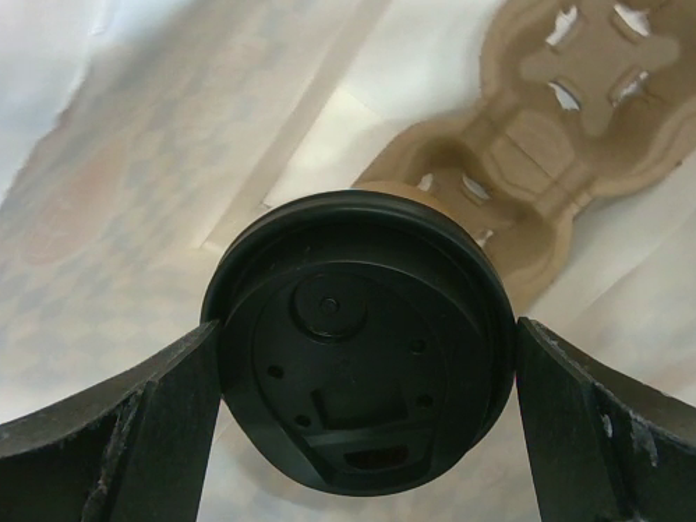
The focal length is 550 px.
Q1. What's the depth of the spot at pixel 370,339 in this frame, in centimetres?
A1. 13.6

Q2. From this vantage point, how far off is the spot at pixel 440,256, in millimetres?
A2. 134

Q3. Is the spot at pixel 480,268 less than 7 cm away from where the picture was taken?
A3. no

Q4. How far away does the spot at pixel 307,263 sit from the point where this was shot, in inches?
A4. 5.1

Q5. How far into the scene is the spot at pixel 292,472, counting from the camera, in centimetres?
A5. 15.5

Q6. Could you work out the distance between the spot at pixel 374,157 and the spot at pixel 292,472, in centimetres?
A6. 21.1

